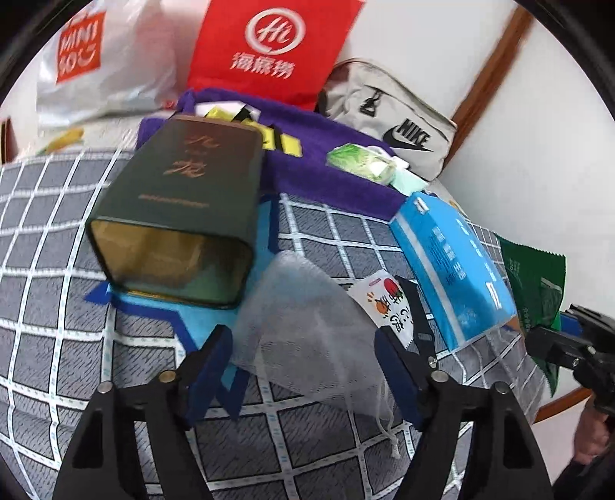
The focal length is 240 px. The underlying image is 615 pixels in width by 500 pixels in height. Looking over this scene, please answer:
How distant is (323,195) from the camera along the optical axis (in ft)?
0.722

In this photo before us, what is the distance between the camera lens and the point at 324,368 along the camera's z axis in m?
0.129

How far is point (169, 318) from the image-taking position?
4.49 inches

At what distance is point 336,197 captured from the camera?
0.738 feet

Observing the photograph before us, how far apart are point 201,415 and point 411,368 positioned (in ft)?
0.254

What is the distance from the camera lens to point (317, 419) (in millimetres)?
108

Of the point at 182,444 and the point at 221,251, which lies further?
the point at 221,251

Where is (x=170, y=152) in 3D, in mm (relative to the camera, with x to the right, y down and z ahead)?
(-71, -61, 100)

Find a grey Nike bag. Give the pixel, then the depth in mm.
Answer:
[396,123], 364 mm

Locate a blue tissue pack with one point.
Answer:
[454,265]

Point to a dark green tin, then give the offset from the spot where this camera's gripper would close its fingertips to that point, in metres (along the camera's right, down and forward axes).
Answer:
[181, 208], offset (-0.048, -0.058, -0.047)

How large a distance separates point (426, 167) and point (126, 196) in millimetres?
545

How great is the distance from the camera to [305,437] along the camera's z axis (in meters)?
0.099

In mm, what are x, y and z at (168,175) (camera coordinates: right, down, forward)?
(-62, -42, 90)

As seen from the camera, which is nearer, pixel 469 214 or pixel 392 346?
pixel 392 346

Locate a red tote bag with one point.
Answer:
(269, 50)

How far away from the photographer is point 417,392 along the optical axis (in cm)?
6.5

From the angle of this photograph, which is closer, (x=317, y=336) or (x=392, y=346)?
(x=392, y=346)

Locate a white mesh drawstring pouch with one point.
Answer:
(308, 335)

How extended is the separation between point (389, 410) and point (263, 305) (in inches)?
4.18

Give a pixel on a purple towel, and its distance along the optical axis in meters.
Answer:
[327,169], 0.202 meters

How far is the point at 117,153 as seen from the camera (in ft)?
0.481
